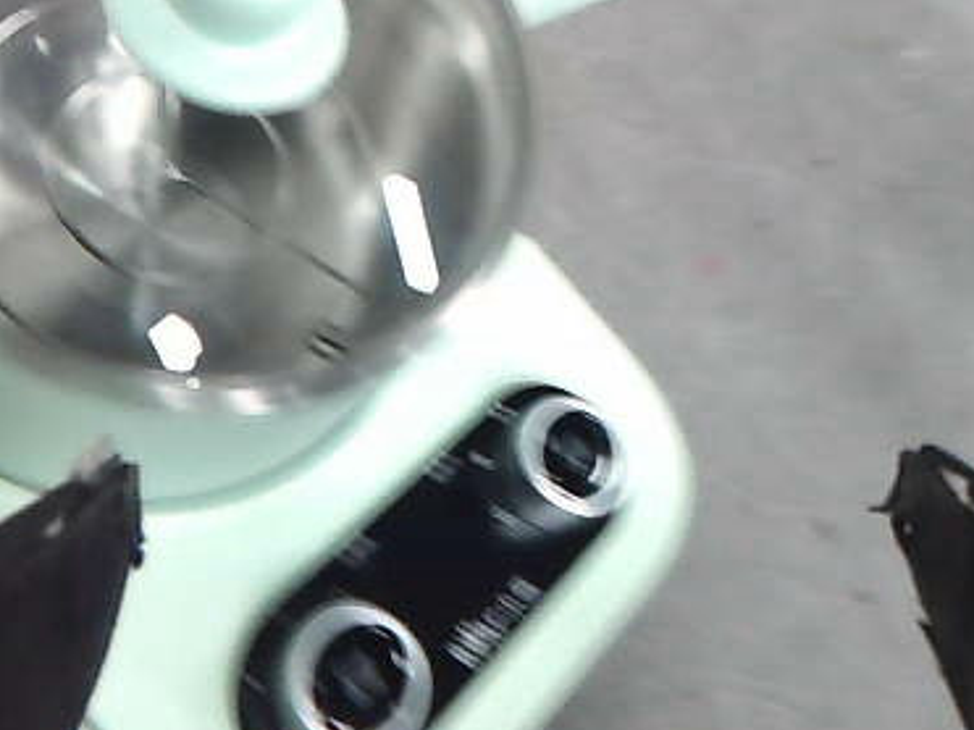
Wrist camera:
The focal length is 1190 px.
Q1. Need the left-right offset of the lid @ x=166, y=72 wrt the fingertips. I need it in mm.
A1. left by 71

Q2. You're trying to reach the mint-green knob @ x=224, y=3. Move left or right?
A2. left

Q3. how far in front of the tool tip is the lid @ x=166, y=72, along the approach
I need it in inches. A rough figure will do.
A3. 5

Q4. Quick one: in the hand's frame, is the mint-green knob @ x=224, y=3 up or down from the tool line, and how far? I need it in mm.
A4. up by 26

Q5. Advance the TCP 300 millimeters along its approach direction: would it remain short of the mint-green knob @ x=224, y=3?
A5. no

